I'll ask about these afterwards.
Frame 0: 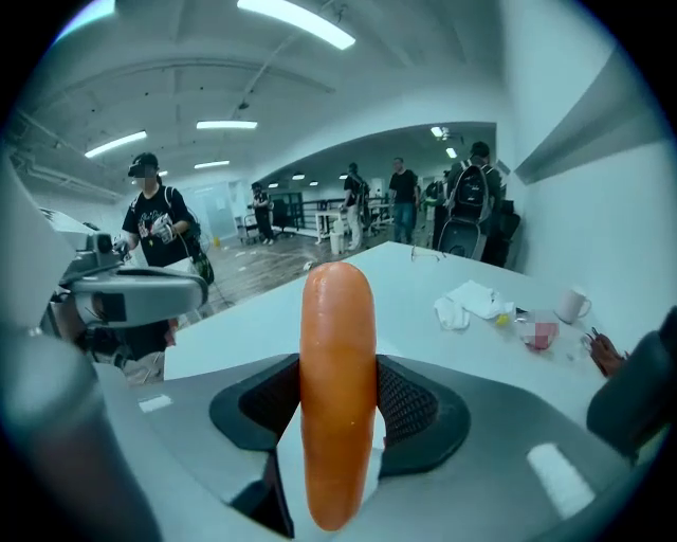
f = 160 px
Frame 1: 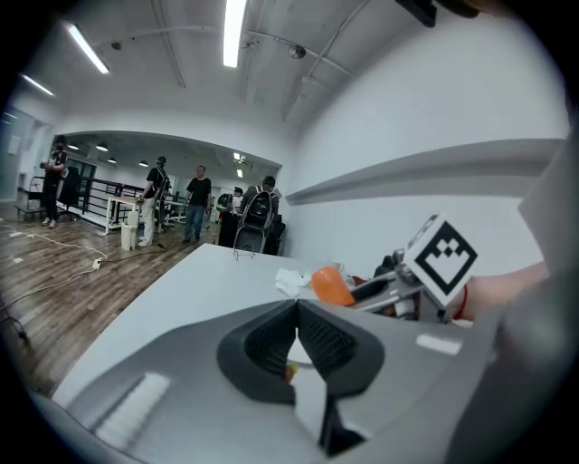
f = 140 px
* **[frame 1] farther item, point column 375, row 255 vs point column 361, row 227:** point column 361, row 227
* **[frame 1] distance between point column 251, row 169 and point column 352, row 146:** 142.7in
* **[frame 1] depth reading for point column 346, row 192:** 44.1in
